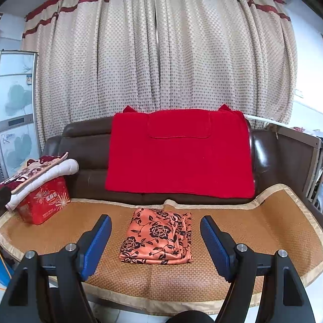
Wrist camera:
**Question:** When you look at this picture and think about how far things are from the camera, which would you say is nearer, the spot at pixel column 29, row 189 or the red box located at column 45, row 202?
**Answer:** Looks like the spot at pixel column 29, row 189.

**Question:** From the viewpoint of this shot, is the folded orange floral garment located at column 160, row 237 under 100 centimetres away? (yes/no)
**Answer:** Yes

**Question:** Say the depth of the red blanket located at column 179, row 151.
**Answer:** Roughly 89.3 centimetres from the viewpoint.

**Question:** What's the as-the-crow-flies distance from the spot at pixel column 182, row 148 to the woven mat located at column 263, row 223?
**Answer:** Estimated: 61.6 centimetres.

**Question:** Would you say the spot at pixel column 215, row 52 sits under 52 centimetres away from the camera? (yes/no)
**Answer:** No

